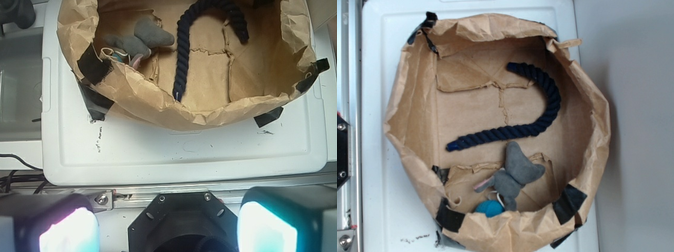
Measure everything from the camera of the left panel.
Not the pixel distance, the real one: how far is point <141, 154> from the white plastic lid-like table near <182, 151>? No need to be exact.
6 centimetres

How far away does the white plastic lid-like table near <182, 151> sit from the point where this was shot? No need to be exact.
28 centimetres

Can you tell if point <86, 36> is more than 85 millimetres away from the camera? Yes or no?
Yes

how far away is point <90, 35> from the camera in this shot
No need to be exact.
17 centimetres

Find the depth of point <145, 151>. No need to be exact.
28 centimetres

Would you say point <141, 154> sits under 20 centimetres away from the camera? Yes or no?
No

